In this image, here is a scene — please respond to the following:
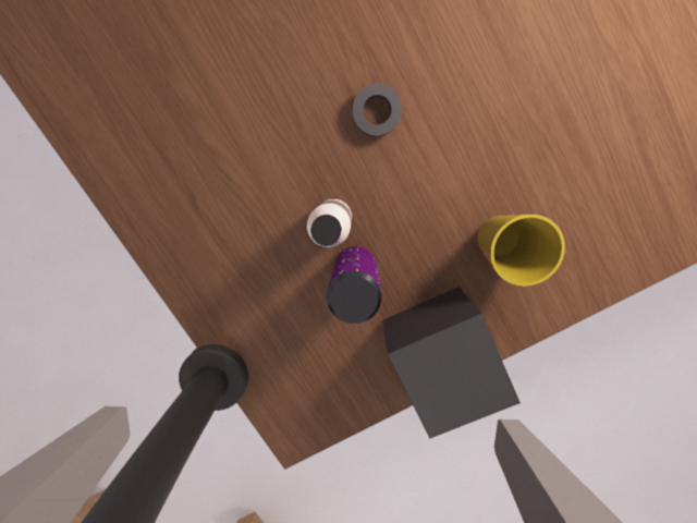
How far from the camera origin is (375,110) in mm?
467

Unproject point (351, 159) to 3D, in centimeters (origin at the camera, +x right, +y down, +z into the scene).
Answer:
(0.3, -12.2, 48.1)

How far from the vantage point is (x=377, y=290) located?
37.8cm

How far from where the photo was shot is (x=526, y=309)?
0.516 m

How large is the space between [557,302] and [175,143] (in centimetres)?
51.4

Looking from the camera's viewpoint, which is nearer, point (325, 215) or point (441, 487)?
point (325, 215)

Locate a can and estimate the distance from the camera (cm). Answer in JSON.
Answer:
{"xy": [354, 286], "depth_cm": 37.6}

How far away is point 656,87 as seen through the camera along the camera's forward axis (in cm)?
45.3

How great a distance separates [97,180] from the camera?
0.495 metres

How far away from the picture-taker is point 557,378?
149.6cm

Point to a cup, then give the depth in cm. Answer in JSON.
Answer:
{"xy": [522, 247], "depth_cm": 48.1}

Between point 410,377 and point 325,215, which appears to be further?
point 410,377

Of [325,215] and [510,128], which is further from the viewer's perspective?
[510,128]

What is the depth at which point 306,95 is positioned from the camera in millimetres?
466

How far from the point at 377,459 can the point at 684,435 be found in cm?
117.8

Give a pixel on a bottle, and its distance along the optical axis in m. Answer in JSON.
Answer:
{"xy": [330, 223], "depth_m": 0.387}

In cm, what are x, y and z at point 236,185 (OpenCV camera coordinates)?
(-13.7, -9.3, 49.2)

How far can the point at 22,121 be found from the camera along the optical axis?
1.345 m

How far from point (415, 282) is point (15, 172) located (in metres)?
1.547

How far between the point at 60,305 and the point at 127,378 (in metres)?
0.367

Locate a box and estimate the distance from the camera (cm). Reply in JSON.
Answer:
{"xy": [448, 363], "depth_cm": 42.8}
